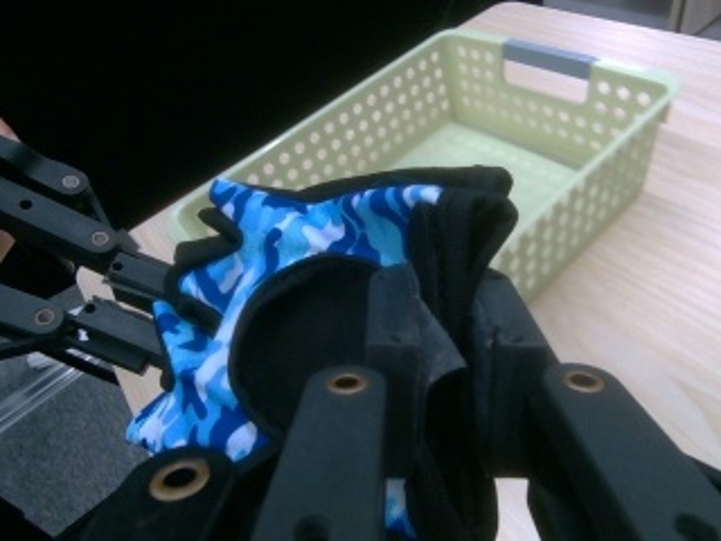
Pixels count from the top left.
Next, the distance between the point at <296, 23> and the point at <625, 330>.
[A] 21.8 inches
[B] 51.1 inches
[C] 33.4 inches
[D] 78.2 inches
[A] 21.8 inches

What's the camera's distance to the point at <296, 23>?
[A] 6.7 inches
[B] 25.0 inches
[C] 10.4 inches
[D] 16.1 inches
[B] 25.0 inches

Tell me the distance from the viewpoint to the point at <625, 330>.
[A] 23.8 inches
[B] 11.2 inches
[B] 11.2 inches

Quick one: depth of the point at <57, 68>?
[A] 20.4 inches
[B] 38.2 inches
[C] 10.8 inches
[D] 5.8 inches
[A] 20.4 inches

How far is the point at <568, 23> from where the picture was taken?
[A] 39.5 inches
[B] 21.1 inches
[B] 21.1 inches

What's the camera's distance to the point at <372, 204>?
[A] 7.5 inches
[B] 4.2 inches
[B] 4.2 inches

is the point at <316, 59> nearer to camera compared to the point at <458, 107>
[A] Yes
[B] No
[B] No

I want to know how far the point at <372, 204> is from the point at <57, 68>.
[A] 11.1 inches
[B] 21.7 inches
[B] 21.7 inches

